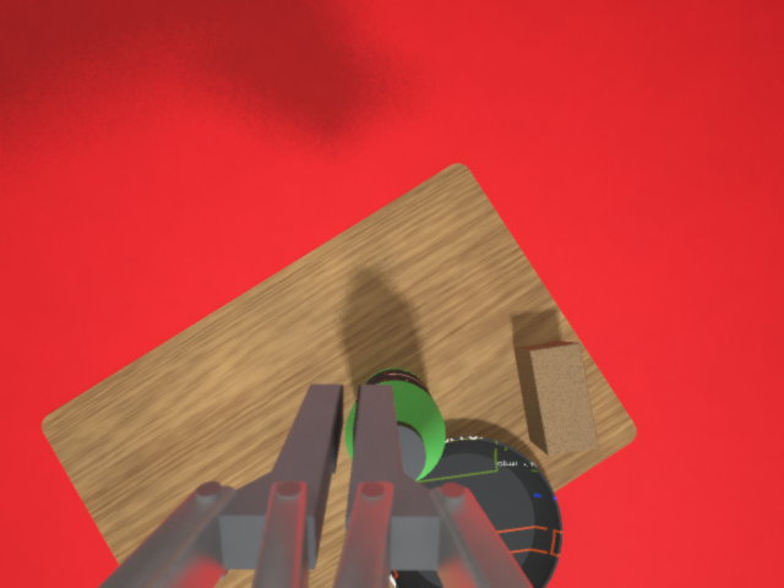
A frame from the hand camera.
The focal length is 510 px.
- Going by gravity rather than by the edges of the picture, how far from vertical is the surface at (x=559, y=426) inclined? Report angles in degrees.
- Approximately 90 deg.
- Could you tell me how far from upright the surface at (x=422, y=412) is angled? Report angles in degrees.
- Approximately 27 deg.
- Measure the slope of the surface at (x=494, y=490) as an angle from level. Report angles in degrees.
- Approximately 0 deg.
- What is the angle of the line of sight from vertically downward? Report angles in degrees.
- Approximately 4 deg.
